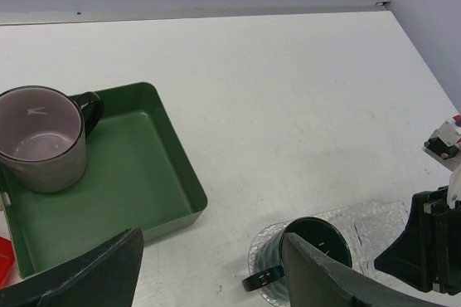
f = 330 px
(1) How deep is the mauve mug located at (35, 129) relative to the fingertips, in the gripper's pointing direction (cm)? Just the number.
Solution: 22.0
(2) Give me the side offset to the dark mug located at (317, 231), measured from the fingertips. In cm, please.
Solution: right: 11.4
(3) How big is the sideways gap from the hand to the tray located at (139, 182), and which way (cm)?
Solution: left: 10.2
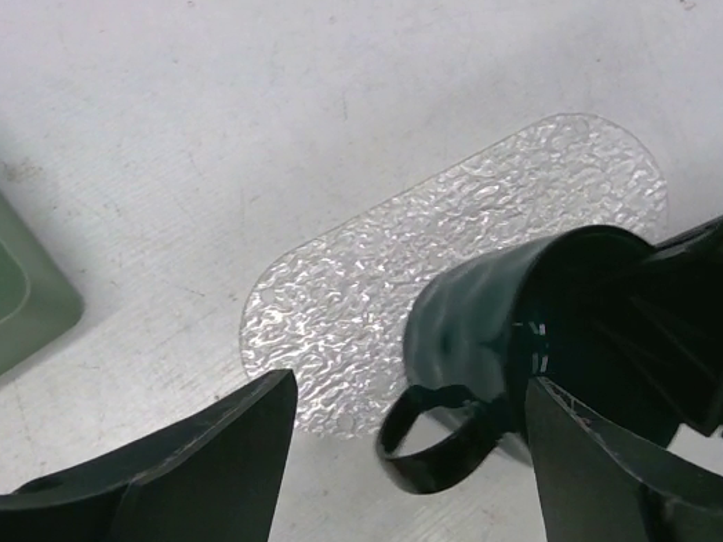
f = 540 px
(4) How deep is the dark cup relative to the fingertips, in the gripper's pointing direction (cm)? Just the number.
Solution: 2.5
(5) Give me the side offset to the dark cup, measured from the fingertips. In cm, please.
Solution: right: 2.8
